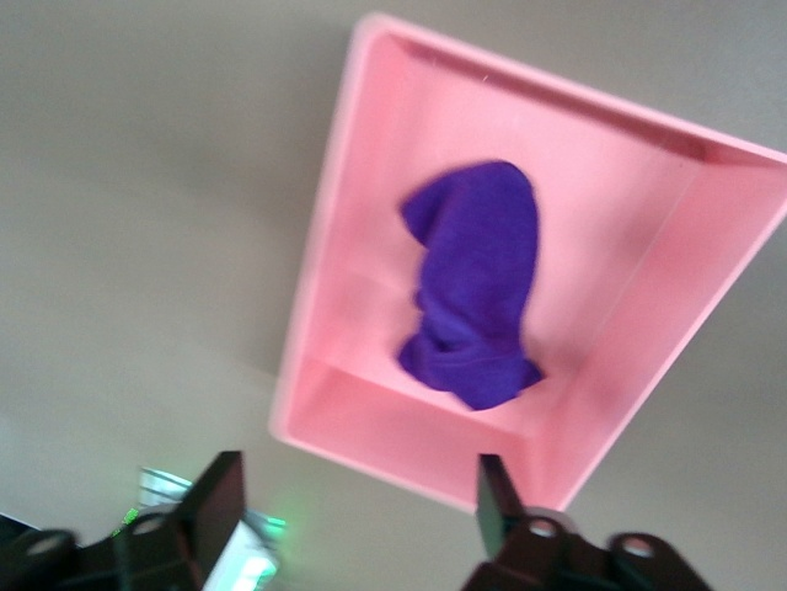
If we only count the gripper's forward direction, how far is the purple cloth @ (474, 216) from the fingertips? Tell me briefly.
20.1 centimetres.
Report the distance the pink bin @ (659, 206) lies ahead of the fingertips along the gripper's heading. Tell me briefly.
19.7 centimetres more.
In this picture, the purple cloth is left of the gripper or right? Tell me briefly.
The purple cloth? right.
